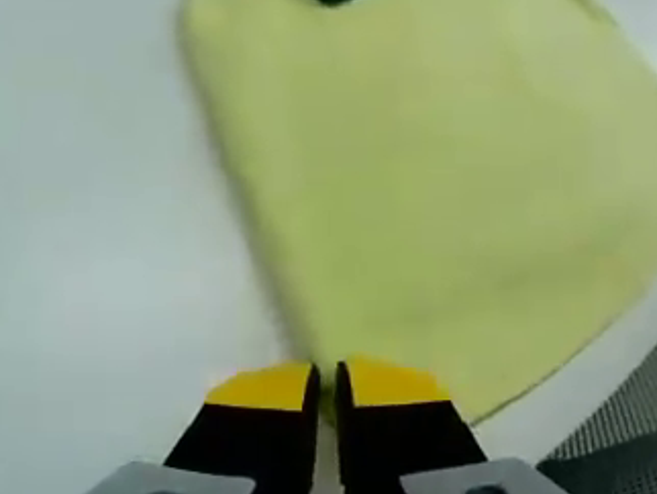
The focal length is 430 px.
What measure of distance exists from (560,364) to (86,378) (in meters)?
0.171

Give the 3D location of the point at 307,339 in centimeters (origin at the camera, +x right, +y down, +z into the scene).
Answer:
(-0.7, 3.0, 13.7)

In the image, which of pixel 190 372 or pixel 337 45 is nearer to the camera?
pixel 190 372

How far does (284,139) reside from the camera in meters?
0.160

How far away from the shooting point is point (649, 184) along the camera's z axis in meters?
0.213

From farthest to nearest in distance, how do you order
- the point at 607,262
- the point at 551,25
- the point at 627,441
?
the point at 551,25 > the point at 607,262 > the point at 627,441

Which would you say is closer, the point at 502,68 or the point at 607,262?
the point at 607,262

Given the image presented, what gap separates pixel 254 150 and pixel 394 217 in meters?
0.058

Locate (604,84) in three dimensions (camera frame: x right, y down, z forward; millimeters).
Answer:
(190, -100, 235)

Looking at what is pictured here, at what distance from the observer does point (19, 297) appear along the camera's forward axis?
0.116m

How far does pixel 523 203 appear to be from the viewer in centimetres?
17.8

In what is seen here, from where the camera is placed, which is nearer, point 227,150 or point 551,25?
point 227,150

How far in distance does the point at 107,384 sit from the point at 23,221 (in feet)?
0.210

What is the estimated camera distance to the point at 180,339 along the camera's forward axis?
127mm

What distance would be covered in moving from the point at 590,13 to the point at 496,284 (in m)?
0.291

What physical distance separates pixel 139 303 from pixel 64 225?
0.039m

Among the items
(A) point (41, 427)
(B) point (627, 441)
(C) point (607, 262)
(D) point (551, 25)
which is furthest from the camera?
(D) point (551, 25)

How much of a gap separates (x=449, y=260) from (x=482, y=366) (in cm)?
4.2

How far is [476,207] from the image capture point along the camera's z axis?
0.559ft

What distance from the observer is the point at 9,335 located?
0.111 meters

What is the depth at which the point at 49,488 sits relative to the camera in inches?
3.86

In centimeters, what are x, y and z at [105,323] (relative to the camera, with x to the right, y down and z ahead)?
(-6.9, 2.6, 12.2)

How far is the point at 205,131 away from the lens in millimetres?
155
